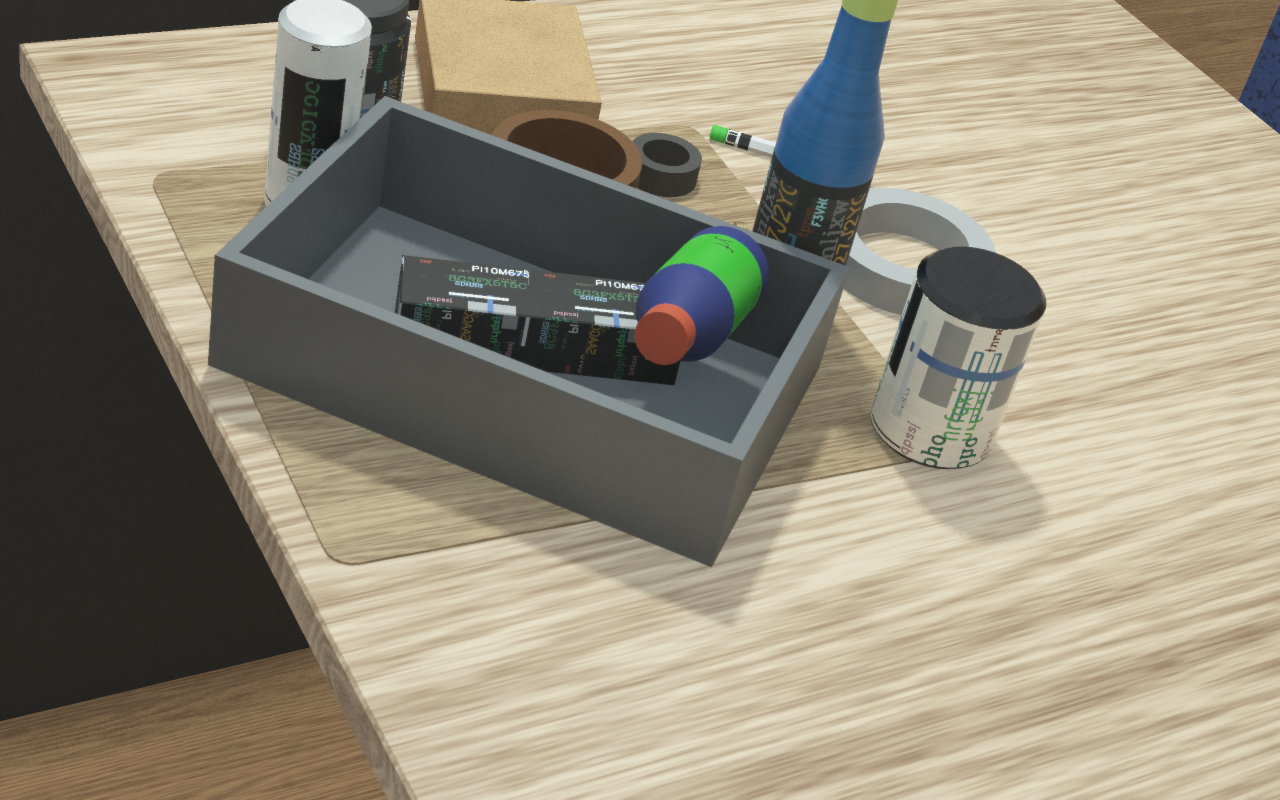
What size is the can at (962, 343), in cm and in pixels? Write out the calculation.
Actual size ≈ 12.6 cm
Opposite edges: (922, 464), (993, 252)
Size in the image = sqrt((993 - 922)^2 + (464 - 252)^2) = 224 px
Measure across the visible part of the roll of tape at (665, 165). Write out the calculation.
Actual size ≈ 3.9 cm
Opposite edges: (642, 165), (700, 165)
Size in the image = 700 - 642 = 58 px
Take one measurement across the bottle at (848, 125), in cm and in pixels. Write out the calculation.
Actual size ≈ 5.8 cm
Opposite edges: (786, 107), (884, 136)
Size in the image = sqrt((884 - 786)^2 + (136 - 107)^2) = 102 px
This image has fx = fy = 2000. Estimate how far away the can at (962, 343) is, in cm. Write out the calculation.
Depth = focal length * actual size / size in the image = 2000 * 12.6 / 224 = 112.5 cm
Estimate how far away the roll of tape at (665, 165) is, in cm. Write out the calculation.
Depth = focal length * actual size / size in the image = 2000 * 3.9 / 58 = 134.5 cm
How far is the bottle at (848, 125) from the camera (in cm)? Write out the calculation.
Depth = focal length * actual size / size in the image = 2000 * 5.8 / 102 = 113.7 cm
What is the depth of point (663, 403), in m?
1.146
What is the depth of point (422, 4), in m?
1.386
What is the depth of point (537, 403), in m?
1.033
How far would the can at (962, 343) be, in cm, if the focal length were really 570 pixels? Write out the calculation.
Depth = focal length * actual size / size in the image = 570 * 12.6 / 224 = 32.1 cm
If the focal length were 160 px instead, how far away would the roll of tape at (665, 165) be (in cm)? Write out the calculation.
Depth = focal length * actual size / size in the image = 160 * 3.9 / 58 = 10.8 cm
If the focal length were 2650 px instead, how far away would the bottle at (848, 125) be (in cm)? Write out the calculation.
Depth = focal length * actual size / size in the image = 2650 * 5.8 / 102 = 150.7 cm
